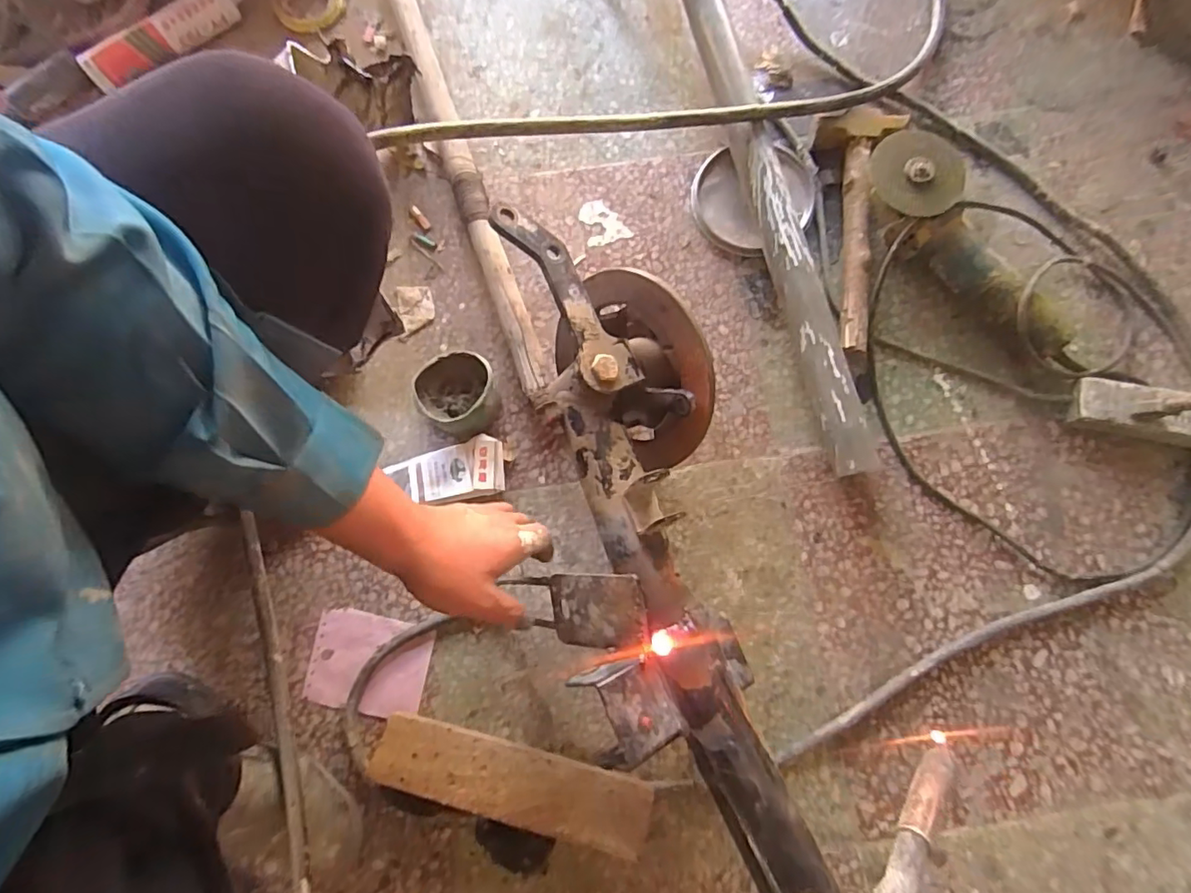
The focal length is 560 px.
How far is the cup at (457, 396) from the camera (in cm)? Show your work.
Opposite edges: (457, 351), (457, 441)
Physical size across the view ≈ 10.1 cm
Size in pixels = 441 − 351 = 90 px
Distance from the camera = focal length × physical size / size in pixels = 560 × 10.1 / 90 = 62.8 cm
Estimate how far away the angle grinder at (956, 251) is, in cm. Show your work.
Opposite edges: (908, 129), (1057, 362)
Physical size across the view ≈ 31.3 cm
Size in pixels = √((1057 − 908)² + (362 − 129)²) = 277 px
Distance from the camera = focal length × physical size / size in pixels = 560 × 31.3 / 277 = 63.3 cm
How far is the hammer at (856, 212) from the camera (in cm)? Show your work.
Opposite edges: (890, 113), (844, 350)
Physical size across the view ≈ 28.9 cm
Size in pixels = √((890 − 844)² + (350 − 113)²) = 241 px
Distance from the camera = focal length × physical size / size in pixels = 560 × 28.9 / 241 = 67.2 cm
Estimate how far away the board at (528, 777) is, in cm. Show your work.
Opposite edges: (374, 746), (650, 825)
Physical size across the view ≈ 27.1 cm
Size in pixels = √((650 − 374)² + (825 − 746)²) = 287 px
Distance from the camera = focal length × physical size / size in pixels = 560 × 27.1 / 287 = 52.9 cm
